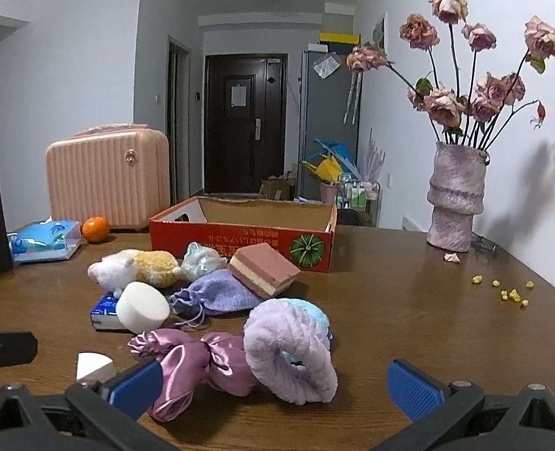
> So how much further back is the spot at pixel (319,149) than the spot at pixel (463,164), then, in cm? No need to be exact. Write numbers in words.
Two hundred forty-five centimetres
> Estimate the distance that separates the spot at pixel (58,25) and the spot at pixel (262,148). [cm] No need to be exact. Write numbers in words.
Three hundred thirty centimetres
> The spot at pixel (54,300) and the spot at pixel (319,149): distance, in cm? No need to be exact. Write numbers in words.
Two hundred eighty-eight centimetres
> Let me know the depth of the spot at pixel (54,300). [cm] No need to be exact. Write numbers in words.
Forty-four centimetres
